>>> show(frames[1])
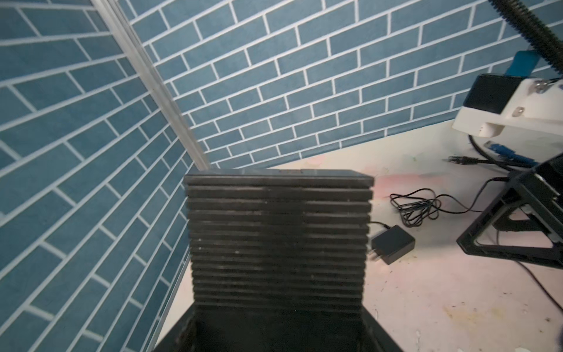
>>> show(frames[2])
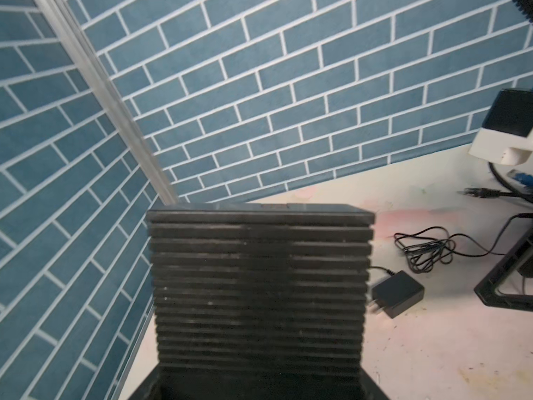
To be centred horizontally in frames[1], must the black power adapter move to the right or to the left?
Left.
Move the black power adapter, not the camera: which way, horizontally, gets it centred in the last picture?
Left.
